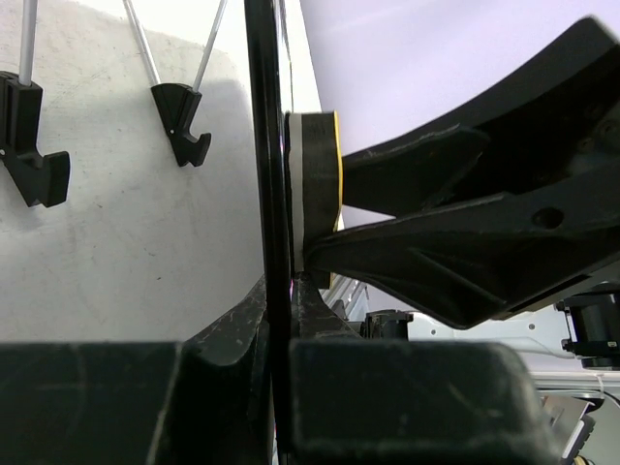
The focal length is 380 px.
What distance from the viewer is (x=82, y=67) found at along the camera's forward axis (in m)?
0.262

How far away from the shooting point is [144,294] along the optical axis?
289mm

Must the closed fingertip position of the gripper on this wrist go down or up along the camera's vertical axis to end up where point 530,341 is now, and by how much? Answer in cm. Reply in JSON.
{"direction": "down", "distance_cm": 10.9}

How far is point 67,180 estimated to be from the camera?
0.679 feet

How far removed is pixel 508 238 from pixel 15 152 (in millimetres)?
235

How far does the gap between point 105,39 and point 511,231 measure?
12.11 inches

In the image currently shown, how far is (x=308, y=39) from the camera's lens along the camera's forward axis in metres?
0.789

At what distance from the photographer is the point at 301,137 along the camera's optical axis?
0.120m

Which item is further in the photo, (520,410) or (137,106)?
(137,106)

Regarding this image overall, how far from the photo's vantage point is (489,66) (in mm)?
699

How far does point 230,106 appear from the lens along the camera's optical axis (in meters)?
0.441

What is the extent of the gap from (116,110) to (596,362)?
0.527 meters

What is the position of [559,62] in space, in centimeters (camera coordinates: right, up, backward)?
(9.2, 6.2, -13.5)

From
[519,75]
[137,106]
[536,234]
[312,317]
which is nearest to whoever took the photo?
[312,317]

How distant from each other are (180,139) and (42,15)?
0.122 meters

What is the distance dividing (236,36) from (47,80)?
0.977ft

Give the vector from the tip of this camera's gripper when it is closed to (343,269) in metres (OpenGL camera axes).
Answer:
(0.021, 0.004, 0.007)

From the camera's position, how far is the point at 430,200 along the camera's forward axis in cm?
17.5

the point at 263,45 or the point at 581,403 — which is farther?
the point at 581,403

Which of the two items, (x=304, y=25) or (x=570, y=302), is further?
(x=304, y=25)

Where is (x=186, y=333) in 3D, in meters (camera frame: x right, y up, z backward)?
(-0.100, -0.084, -0.326)

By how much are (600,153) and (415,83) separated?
685mm

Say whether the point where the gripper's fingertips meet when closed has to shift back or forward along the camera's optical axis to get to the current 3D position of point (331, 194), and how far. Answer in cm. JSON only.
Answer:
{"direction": "back", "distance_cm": 2.8}

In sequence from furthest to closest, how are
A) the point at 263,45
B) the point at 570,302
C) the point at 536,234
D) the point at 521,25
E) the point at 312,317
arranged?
1. the point at 521,25
2. the point at 570,302
3. the point at 536,234
4. the point at 312,317
5. the point at 263,45

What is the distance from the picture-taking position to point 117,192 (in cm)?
27.7

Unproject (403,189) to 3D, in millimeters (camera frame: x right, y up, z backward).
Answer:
(44, 20, -167)

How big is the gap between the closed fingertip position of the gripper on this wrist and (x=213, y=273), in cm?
23.9
